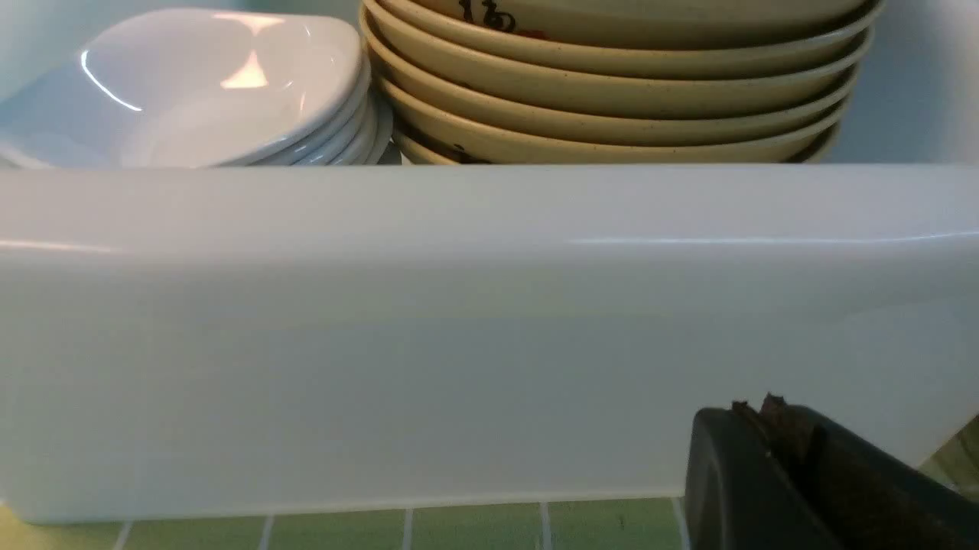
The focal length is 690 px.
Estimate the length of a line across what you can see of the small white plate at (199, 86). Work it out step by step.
Real size ≈ 12.5 cm
Edges: (25, 89), (353, 86)
Size in pixels = sqrt((353 - 25)^2 + (89 - 86)^2) = 328 px
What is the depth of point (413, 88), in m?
0.29
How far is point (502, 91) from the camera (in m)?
0.27
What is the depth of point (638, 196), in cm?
15.7
